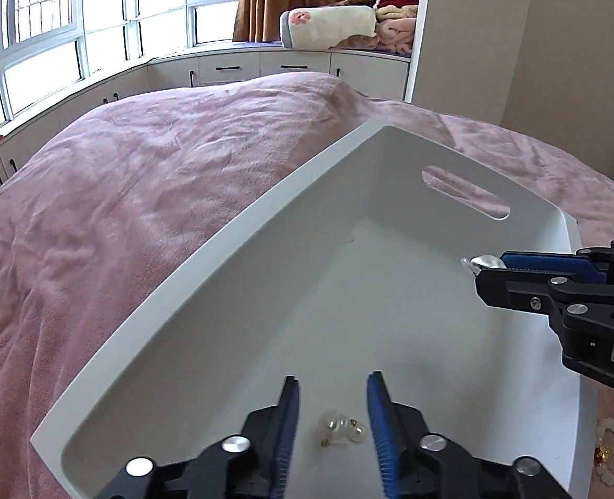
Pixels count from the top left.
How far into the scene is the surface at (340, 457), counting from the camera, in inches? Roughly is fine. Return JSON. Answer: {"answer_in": 6}
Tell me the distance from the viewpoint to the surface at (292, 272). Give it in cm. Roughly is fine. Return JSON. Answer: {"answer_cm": 19}
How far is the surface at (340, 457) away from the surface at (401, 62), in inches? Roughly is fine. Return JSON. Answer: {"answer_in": 62}
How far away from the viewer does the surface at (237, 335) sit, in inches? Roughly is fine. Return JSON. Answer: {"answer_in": 6}
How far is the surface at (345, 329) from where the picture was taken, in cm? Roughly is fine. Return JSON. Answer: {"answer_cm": 21}
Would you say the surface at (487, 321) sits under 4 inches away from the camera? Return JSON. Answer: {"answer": false}
